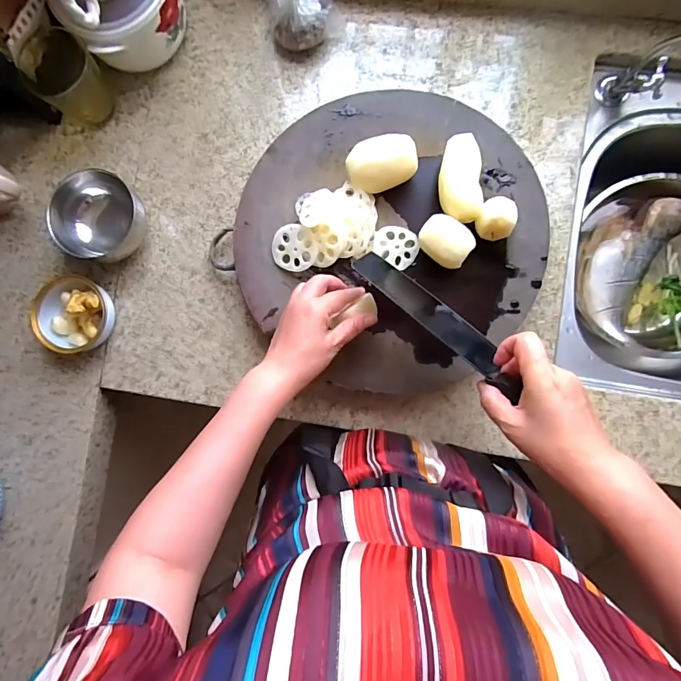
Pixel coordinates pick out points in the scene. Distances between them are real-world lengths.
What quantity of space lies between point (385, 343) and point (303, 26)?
1.363 feet

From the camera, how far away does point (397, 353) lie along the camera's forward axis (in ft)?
1.605

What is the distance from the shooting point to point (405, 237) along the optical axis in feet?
1.612

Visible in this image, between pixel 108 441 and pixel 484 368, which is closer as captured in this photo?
pixel 484 368

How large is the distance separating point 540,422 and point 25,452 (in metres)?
0.626

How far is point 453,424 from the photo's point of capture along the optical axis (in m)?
0.523

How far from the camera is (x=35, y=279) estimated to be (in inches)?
21.36

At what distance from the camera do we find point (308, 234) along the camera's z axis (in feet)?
1.565

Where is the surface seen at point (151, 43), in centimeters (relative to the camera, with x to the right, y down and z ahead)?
(-24.0, -37.6, 50.7)

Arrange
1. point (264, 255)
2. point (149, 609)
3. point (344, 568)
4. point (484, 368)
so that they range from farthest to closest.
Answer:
point (264, 255)
point (484, 368)
point (149, 609)
point (344, 568)

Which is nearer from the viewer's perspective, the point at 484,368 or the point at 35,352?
the point at 484,368

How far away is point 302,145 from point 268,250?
137mm

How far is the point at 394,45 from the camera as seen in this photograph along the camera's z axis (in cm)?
55.4

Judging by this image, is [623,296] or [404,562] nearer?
[404,562]

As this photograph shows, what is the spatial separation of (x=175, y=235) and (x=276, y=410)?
0.310 metres

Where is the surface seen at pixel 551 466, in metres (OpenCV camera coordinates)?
(0.167, 0.100, 0.335)

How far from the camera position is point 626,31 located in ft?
1.777

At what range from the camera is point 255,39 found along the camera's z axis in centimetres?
56.2

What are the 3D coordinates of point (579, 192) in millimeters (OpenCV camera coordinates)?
(314, -196, 562)

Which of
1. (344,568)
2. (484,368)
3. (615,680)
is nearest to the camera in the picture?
(615,680)

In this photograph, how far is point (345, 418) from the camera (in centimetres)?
52.9

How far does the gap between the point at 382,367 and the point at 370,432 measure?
7.9 cm

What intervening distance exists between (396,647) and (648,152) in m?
0.854
